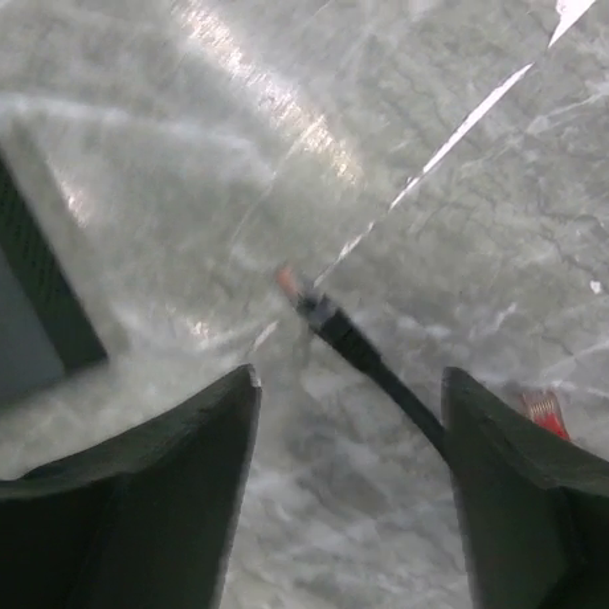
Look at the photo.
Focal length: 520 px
Question: Robot, how far forward along the gripper's axis is the plug at x=286, y=281 from your fingertips?
Answer: 4.0 centimeters.

Question: Looking at the image, how far left or right of the fingertips is the plug at x=286, y=281?
Answer: Left by 2.2 centimeters.

